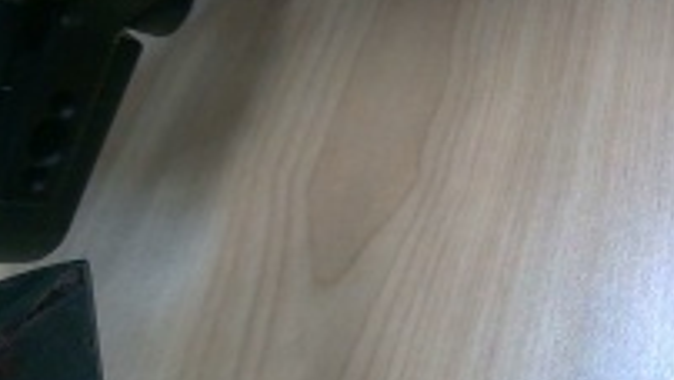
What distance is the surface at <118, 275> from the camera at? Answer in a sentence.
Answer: That's 152 millimetres.
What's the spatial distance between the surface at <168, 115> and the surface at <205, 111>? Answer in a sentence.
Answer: My estimate is 9 millimetres.
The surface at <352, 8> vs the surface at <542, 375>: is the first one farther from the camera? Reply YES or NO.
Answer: YES
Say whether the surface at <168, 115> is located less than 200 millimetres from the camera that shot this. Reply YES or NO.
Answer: YES
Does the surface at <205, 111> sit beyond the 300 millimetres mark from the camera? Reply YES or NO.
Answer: NO
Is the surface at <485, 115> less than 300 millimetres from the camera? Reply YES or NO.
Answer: YES
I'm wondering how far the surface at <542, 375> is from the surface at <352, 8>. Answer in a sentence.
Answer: My estimate is 103 millimetres.
